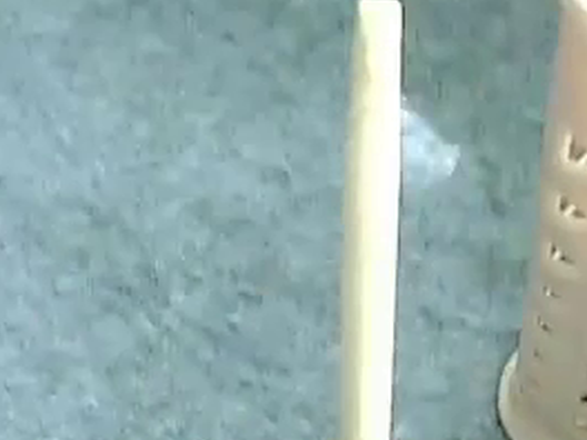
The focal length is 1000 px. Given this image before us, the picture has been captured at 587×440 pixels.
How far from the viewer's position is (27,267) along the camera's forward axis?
0.979ft

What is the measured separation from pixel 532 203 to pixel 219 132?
0.321 ft

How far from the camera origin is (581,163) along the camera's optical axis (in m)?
0.148

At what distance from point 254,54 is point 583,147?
194mm

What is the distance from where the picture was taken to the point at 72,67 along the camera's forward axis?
33.3cm

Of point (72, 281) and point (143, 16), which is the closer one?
point (72, 281)

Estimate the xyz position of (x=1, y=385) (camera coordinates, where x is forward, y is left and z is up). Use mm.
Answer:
(281, 78, -45)

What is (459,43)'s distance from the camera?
32.2cm

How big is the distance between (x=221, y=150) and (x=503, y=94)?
89 millimetres

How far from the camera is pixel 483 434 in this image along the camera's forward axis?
258mm

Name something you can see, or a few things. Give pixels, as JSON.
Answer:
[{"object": "single wooden chopstick", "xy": [365, 276]}]

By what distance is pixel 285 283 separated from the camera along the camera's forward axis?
0.940 ft

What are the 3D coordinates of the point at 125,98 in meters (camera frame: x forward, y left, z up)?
(0.324, 0.051, 0.037)

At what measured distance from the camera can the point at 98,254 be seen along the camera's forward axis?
0.978 feet

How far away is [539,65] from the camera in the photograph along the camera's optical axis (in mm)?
314

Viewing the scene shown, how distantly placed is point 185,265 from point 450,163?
0.275 feet

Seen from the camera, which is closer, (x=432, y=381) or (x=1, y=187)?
(x=432, y=381)

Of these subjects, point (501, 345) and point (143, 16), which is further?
point (143, 16)
